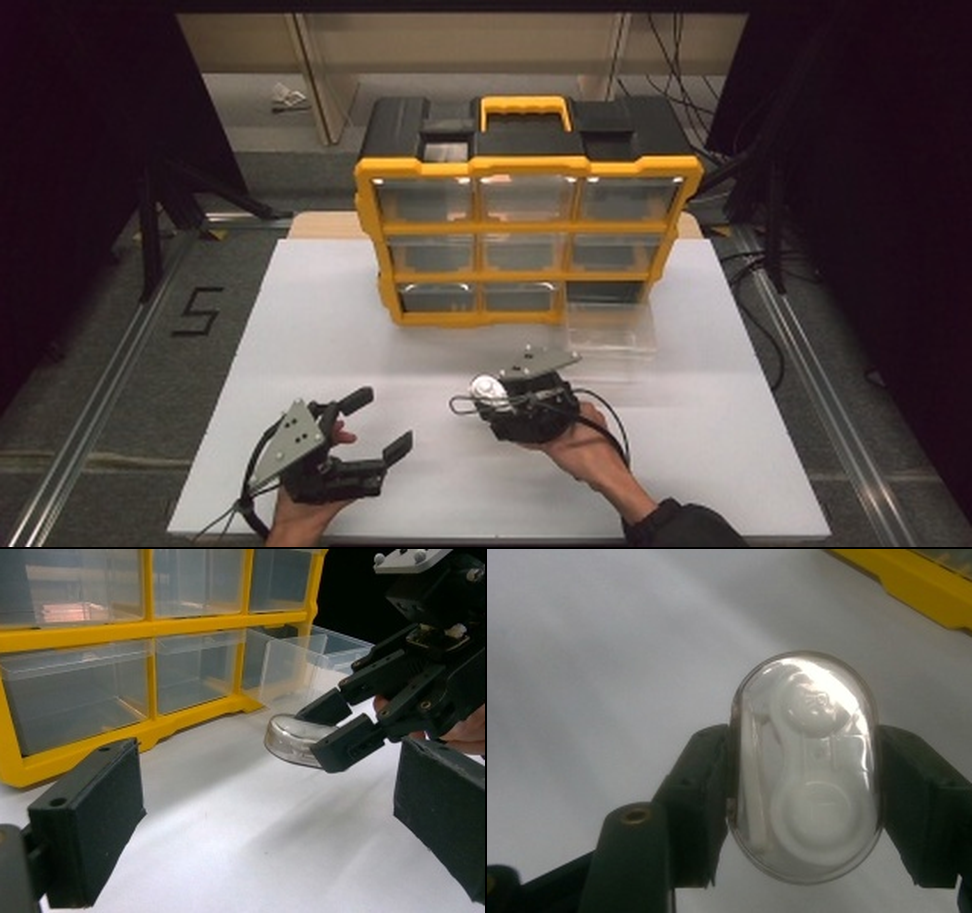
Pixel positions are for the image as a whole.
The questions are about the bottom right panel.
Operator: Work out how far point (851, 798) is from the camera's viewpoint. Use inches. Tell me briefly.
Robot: The estimated depth of point (851, 798) from the camera is 3.0 in.
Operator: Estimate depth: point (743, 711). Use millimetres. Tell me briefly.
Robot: Along the camera's viewing axis, point (743, 711) is 87 mm out.
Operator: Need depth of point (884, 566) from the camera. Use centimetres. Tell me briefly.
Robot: Point (884, 566) sits 21.4 cm from the camera.
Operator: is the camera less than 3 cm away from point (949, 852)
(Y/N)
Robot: N
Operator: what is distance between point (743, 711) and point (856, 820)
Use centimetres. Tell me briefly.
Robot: The 3D distance between point (743, 711) and point (856, 820) comes to 3.6 cm.
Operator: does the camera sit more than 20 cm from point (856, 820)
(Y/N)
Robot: N
